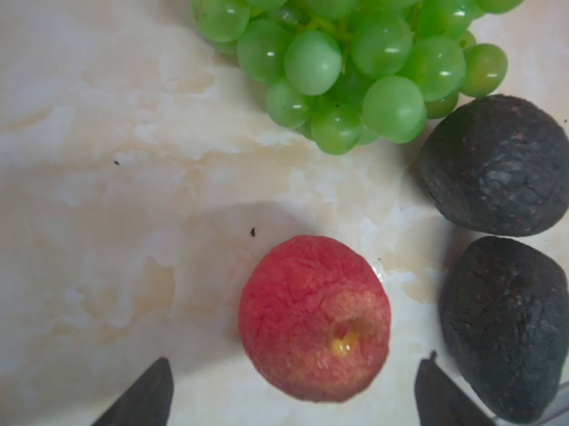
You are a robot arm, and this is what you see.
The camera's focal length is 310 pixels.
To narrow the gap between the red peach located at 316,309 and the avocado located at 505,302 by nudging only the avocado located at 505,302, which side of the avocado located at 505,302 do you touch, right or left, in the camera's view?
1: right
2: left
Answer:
1
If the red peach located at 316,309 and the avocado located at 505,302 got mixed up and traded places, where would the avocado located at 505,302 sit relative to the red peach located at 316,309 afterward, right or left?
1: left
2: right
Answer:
1
